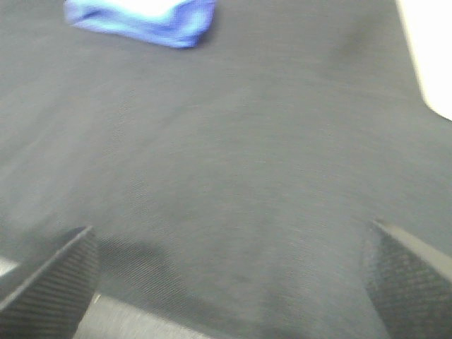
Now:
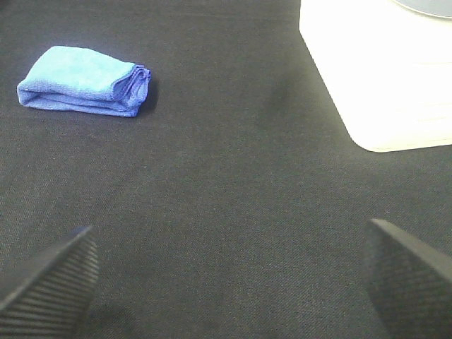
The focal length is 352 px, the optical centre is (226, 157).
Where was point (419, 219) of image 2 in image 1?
out of view
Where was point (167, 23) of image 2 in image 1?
out of view
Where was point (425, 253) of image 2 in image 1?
on the gripper
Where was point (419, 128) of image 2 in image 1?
out of view
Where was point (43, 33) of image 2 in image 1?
out of view
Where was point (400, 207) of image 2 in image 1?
out of view
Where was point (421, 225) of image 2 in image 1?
out of view
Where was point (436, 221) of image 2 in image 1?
out of view
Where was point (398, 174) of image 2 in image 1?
out of view
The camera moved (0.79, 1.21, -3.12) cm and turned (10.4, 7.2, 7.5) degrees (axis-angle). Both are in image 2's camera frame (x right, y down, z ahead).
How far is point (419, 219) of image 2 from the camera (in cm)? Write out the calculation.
Match in image 1: out of view, so can't triangulate
Depth ≈ 39.0 cm
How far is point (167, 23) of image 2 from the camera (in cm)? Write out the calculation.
Match in image 1: out of view, so can't triangulate
Depth ≈ 62.3 cm
